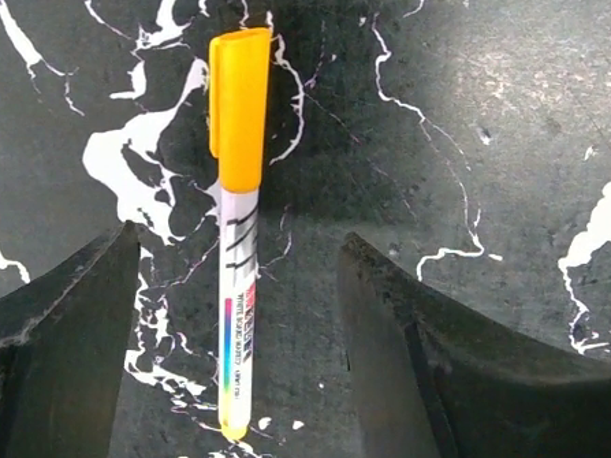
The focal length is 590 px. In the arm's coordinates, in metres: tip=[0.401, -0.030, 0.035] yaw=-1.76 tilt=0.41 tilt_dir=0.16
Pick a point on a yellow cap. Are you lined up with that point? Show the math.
Yellow cap: at (238, 49)
Spot straight below the gripper: (239, 220)
Gap right in the image ≈ 0.000 m
Gap up in the image ≈ 0.047 m
Image right, in the arm's axes = (cos(yaw), sin(yaw)) = (cos(-1.76), sin(-1.76)) = (-0.188, -0.982)
Image up, in the arm's axes = (-sin(yaw), cos(yaw)) = (0.982, -0.188)
Move = gap right × image right + gap up × image up = 0.000 × (-0.188, -0.982) + 0.047 × (0.982, -0.188) = (0.046, -0.009) m
Goal = tip + move = (0.401, -0.030) + (0.046, -0.009) = (0.447, -0.039) m
Length of the move = √(0.046² + (-0.009)²) = 0.047 m
Lined up (within 0.02 m)? 0.047 ≥ 0.02, so no
